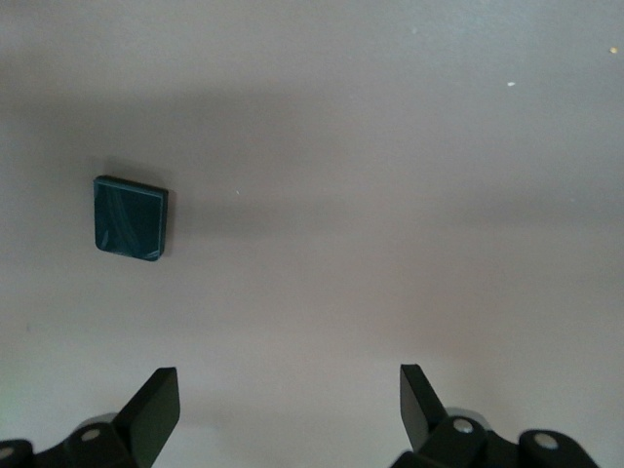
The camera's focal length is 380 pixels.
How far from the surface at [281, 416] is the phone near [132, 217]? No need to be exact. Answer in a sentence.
From the phone near [132, 217] to the surface at [281, 416] it is 34 centimetres.
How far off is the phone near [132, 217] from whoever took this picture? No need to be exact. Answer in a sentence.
From where the picture was taken, the phone near [132, 217] is about 39 centimetres away.
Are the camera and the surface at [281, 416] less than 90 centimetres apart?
Yes.
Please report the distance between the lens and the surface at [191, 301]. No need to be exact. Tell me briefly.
The depth of the surface at [191, 301] is 46 centimetres.
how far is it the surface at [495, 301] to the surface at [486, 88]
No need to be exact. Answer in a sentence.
The vector from the surface at [495, 301] to the surface at [486, 88] has a length of 24 centimetres.
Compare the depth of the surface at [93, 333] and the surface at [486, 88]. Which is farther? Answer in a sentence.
Between the surface at [93, 333] and the surface at [486, 88], the one lying at greater depth is the surface at [93, 333].
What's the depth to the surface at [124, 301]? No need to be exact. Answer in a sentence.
The estimated depth of the surface at [124, 301] from the camera is 46 centimetres.
